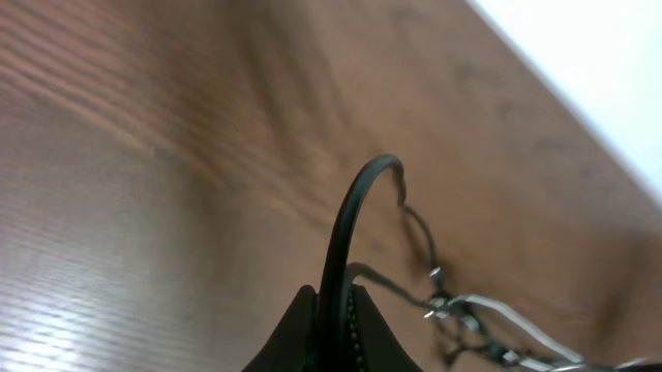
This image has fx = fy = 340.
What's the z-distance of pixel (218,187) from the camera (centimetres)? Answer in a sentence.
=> Along the camera's viewing axis, pixel (218,187) is 28.4 cm out.
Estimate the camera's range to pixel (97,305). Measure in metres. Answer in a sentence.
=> In camera coordinates, pixel (97,305) has a depth of 0.242 m.
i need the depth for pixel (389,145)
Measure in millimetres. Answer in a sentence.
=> In camera coordinates, pixel (389,145) has a depth of 372 mm.
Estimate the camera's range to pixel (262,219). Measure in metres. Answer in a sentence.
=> The z-distance from the camera to pixel (262,219) is 0.302 m.
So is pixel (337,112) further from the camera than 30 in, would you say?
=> no
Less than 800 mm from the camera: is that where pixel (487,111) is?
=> yes
